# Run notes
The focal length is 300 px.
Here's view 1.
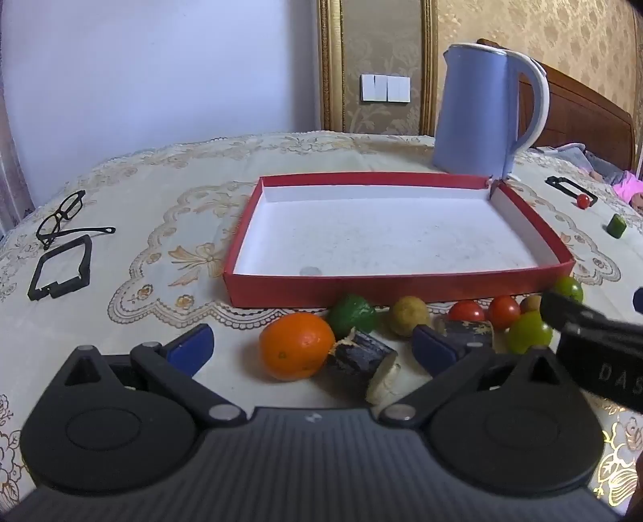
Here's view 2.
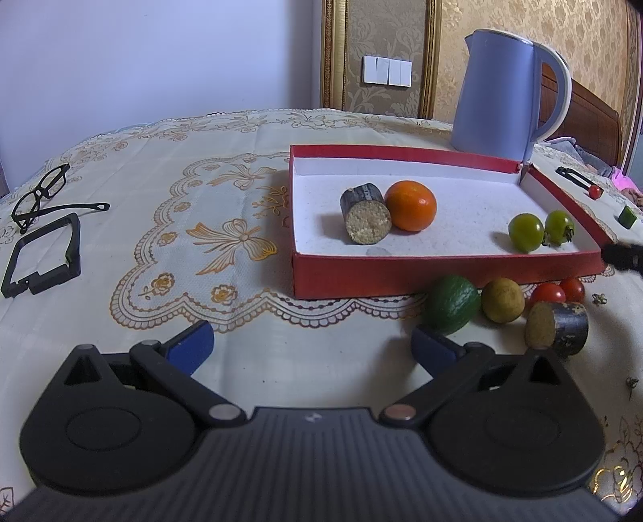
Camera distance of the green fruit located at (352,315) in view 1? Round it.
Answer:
About 0.18 meters
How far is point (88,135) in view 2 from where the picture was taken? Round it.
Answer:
About 0.70 meters
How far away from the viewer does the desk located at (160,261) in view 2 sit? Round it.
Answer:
About 0.19 meters
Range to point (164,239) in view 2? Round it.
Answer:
About 0.21 meters
